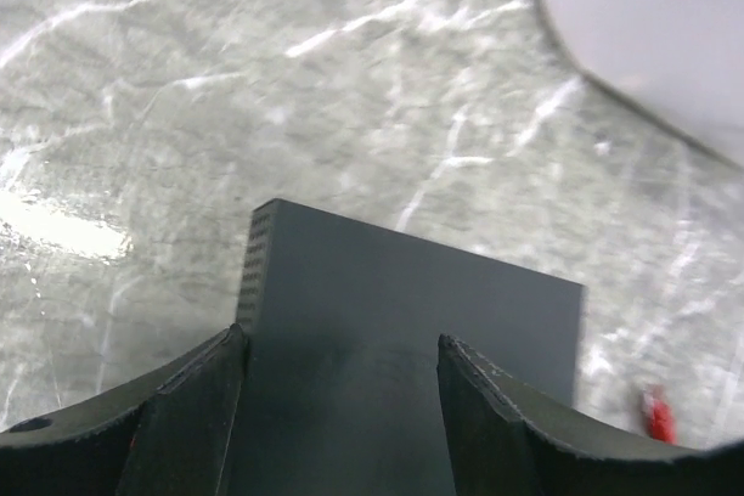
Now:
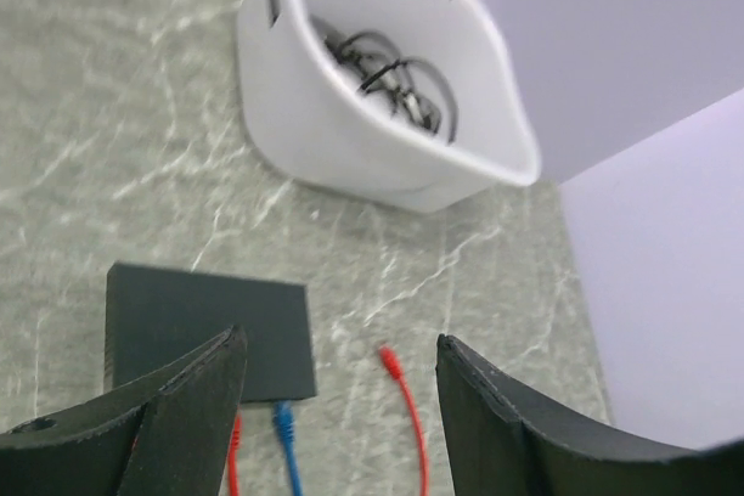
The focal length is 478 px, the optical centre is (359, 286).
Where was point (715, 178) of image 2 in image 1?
out of view
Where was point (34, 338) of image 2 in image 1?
[102, 330]
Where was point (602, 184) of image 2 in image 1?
out of view
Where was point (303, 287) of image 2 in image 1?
[580, 284]
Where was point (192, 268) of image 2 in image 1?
[402, 218]
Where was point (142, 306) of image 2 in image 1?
[313, 304]
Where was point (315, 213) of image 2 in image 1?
[604, 144]
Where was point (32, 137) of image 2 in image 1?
out of view
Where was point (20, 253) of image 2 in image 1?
[98, 144]
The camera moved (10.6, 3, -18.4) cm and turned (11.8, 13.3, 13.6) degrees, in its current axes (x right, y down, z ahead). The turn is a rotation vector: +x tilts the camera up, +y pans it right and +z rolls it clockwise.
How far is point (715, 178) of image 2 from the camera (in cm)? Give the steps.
Same point in image 1: out of view, so can't triangulate
Depth ≈ 77.2 cm
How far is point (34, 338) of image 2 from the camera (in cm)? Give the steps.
Same point in image 1: (102, 330)
Lens distortion: small
Without the rotation = (102, 330) rotated by (-11.8, -13.3, -13.6) degrees = (-51, 541)
Disparity in y = 541 - 338 = 203 px
Pixels from centre = 541 - 286 = 255 px
Depth = (focal length · move down - pixels from centre · move ahead) / disparity = (478 · 3 - 255 · (-18.4)) / 203 = (1434 - (-4692)) / 203 = 6126 / 203 = 30.2 cm
